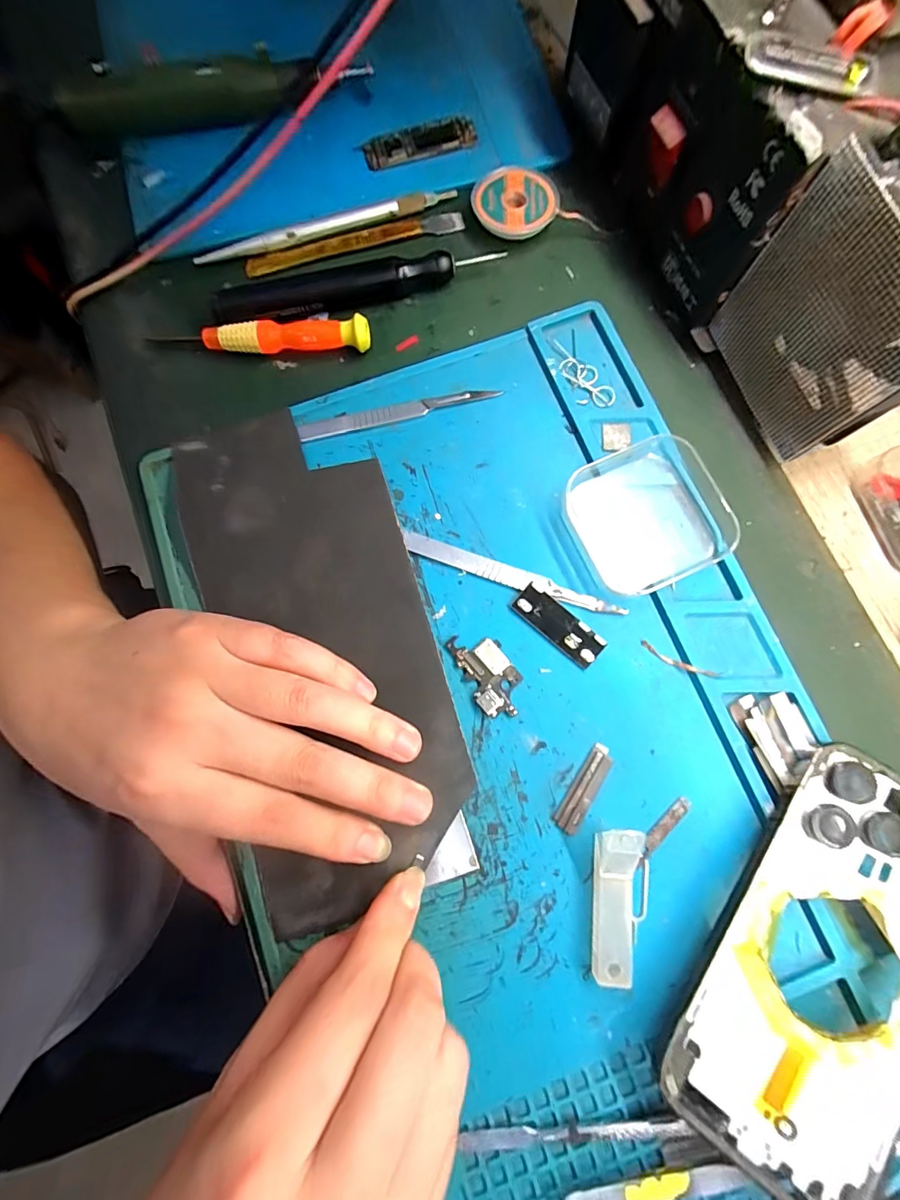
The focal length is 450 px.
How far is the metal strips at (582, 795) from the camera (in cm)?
19.1
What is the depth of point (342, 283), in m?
0.224
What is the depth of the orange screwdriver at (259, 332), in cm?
23.1
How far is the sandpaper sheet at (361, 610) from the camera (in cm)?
20.4
